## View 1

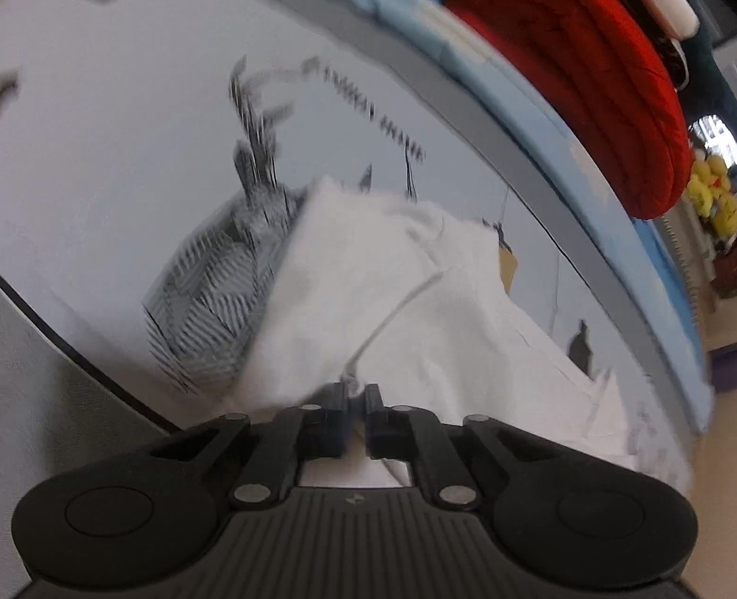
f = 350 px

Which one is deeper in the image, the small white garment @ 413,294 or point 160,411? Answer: small white garment @ 413,294
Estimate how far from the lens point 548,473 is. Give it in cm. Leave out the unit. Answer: 6.2
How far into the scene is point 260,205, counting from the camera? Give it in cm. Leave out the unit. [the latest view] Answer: 18.8
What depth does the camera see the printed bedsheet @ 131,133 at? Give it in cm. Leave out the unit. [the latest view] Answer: 15.4
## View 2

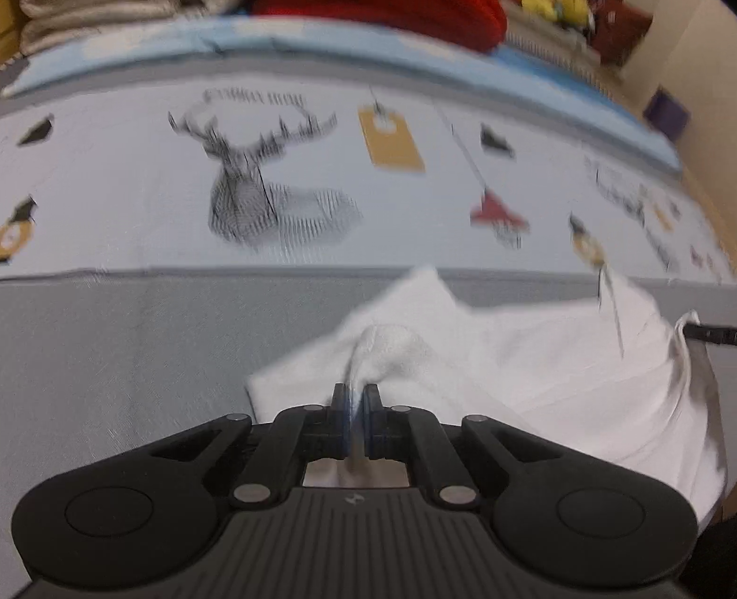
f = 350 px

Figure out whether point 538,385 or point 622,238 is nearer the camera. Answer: point 538,385
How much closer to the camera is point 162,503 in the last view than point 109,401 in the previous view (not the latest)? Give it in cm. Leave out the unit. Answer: 7.5
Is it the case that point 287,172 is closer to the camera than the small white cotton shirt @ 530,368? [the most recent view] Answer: nope
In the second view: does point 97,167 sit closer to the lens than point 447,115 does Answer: yep
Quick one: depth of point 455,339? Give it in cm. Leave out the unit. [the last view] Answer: 24.4
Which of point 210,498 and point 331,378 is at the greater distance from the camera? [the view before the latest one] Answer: point 331,378
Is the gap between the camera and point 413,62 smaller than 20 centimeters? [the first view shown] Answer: nope
